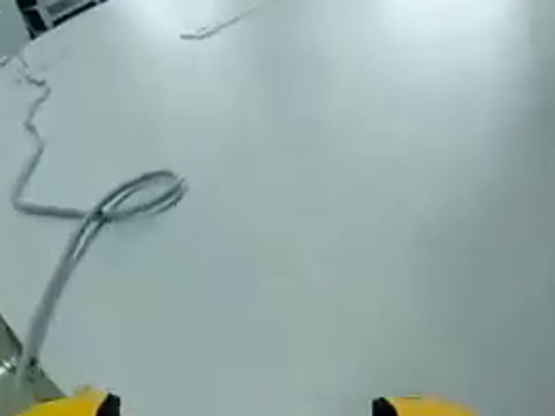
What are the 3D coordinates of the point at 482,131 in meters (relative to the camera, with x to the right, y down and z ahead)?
(0.177, -0.064, 0.345)

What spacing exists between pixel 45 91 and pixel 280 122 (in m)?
0.438

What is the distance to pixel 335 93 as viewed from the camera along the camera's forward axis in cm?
43.0

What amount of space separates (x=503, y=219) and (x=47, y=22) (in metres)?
3.320

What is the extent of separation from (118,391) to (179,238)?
12.2 cm

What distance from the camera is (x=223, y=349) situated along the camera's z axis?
23.6cm

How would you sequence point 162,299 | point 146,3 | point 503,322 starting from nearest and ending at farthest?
point 503,322 < point 162,299 < point 146,3

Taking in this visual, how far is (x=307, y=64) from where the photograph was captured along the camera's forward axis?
0.497 metres

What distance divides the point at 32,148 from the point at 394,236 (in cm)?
42.9

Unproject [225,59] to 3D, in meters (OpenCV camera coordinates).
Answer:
(-0.066, -0.195, 0.554)

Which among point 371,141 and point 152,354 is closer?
point 152,354

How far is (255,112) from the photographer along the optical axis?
430 mm

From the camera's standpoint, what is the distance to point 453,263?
0.829ft

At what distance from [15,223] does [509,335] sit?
0.404 metres

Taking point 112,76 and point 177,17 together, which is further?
point 177,17

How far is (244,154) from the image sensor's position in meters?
0.376

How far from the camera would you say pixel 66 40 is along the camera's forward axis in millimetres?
842

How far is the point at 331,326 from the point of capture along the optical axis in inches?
9.34

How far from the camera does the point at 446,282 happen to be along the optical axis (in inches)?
9.60

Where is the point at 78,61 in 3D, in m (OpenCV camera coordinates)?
(-0.347, -0.258, 0.691)

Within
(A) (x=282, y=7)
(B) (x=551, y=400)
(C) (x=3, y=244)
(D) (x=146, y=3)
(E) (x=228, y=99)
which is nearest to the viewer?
(B) (x=551, y=400)

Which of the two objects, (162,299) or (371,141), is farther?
(371,141)

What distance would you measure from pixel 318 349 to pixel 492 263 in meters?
0.119
